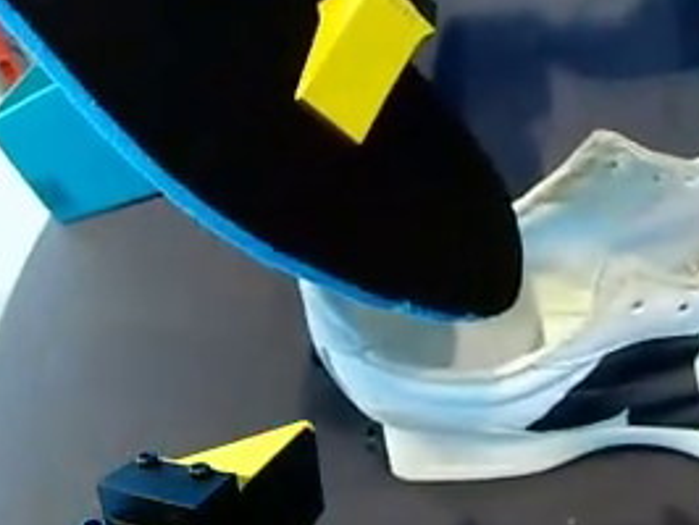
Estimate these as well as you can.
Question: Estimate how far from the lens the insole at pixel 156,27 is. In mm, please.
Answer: 101mm from the camera.

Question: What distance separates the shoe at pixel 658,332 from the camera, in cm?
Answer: That's 14.9cm.

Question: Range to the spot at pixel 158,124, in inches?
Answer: 3.8in from the camera.

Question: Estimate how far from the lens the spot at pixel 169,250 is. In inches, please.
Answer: Maybe 17.1in.

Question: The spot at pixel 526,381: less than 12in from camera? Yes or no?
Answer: Yes.

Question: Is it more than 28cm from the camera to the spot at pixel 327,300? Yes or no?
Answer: No.

